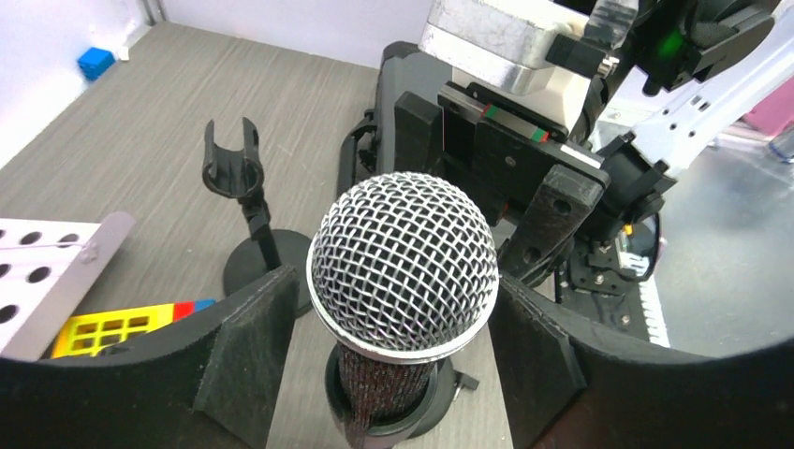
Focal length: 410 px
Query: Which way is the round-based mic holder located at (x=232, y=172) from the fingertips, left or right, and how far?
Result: About 11.0 centimeters to the left, I think.
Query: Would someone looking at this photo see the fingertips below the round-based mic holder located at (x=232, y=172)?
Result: Yep.
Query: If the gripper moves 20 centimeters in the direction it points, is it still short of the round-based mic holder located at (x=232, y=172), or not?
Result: nope
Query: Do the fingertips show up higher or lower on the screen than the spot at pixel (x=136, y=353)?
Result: The fingertips are higher in the camera image.
